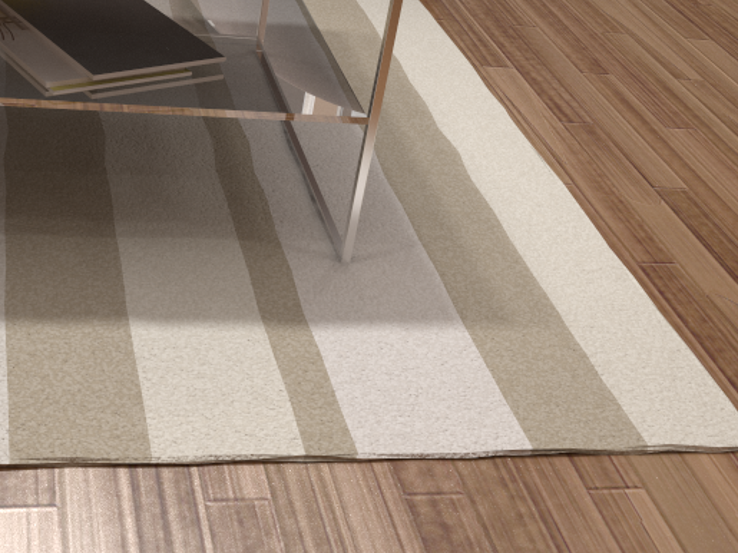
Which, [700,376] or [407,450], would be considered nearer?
[407,450]

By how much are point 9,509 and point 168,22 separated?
0.92 metres

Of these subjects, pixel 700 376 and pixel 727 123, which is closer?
pixel 700 376

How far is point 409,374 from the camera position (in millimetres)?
1857

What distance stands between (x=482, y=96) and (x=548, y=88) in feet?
0.71

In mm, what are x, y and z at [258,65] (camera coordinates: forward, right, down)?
(2061, -181, -347)

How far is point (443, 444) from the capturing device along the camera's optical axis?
1.74 metres

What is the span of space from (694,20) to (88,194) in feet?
6.81

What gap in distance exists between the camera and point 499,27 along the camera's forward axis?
127 inches

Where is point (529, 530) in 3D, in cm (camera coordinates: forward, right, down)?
(164, 20, 32)

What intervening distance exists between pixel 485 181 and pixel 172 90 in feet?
2.47

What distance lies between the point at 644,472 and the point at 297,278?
0.61 meters

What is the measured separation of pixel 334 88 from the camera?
80.1 inches

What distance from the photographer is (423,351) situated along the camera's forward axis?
6.31 ft

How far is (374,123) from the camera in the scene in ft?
6.42

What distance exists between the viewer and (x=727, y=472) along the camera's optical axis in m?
1.82

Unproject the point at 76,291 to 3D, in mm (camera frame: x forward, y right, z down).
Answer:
(1885, -435, 22)

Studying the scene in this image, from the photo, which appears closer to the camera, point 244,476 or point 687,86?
point 244,476

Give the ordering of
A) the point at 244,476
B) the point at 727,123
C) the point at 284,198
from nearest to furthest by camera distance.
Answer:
1. the point at 244,476
2. the point at 284,198
3. the point at 727,123

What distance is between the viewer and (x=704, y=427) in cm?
188

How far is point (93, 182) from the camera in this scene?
2.17 metres

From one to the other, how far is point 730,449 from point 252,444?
0.70 m

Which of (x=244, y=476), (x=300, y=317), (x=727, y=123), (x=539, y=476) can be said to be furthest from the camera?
(x=727, y=123)
